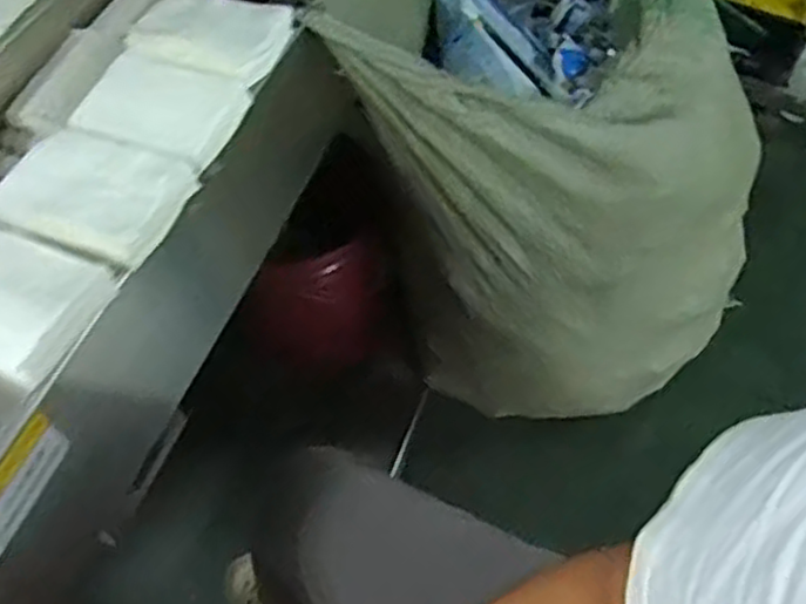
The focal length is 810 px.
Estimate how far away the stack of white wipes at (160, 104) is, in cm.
54.7
